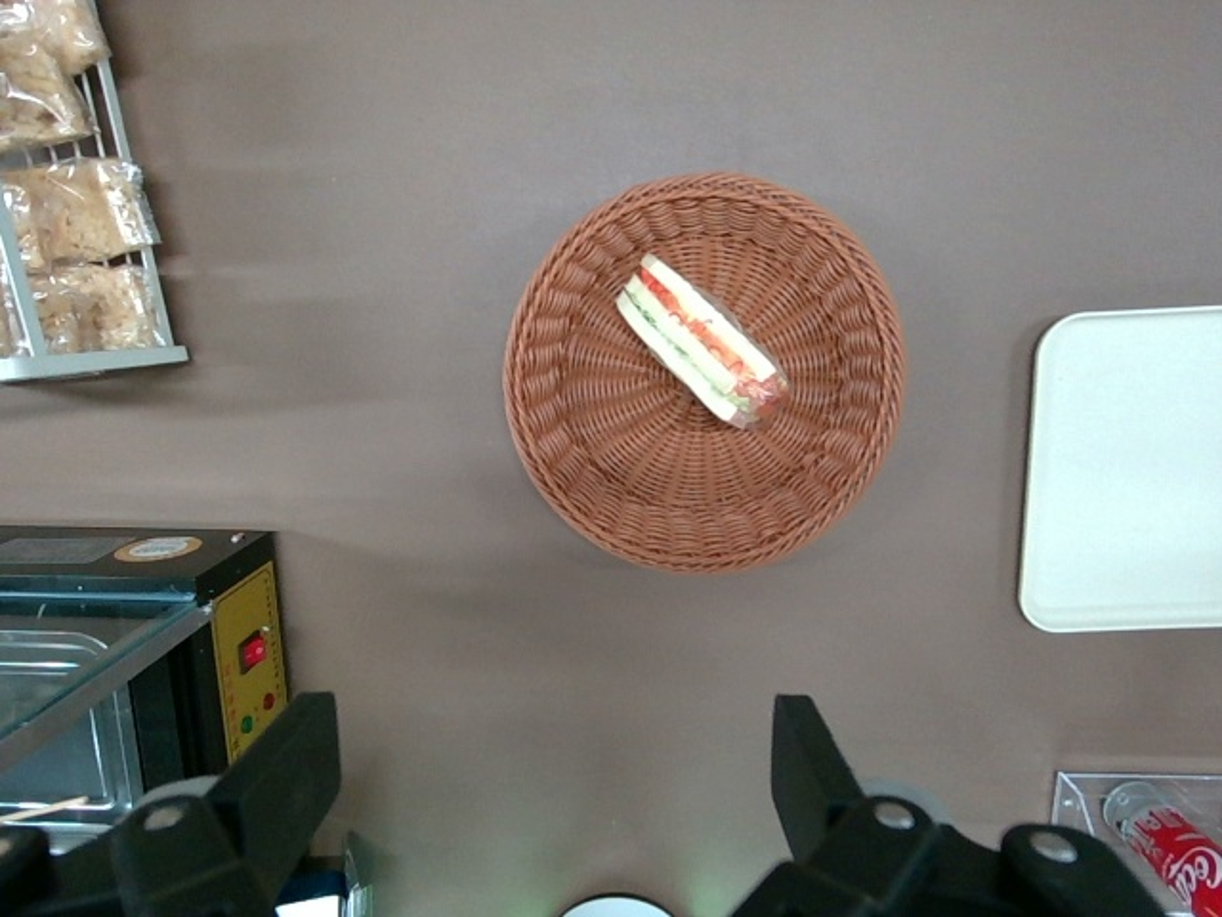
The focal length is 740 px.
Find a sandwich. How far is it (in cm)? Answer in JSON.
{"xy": [699, 344], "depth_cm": 49.2}
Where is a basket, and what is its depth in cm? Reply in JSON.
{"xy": [560, 459], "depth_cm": 58.3}
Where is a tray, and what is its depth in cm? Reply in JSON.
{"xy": [1125, 469], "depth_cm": 59.7}
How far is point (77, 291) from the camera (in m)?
0.56
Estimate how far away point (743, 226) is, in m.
0.55
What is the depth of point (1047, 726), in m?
0.65
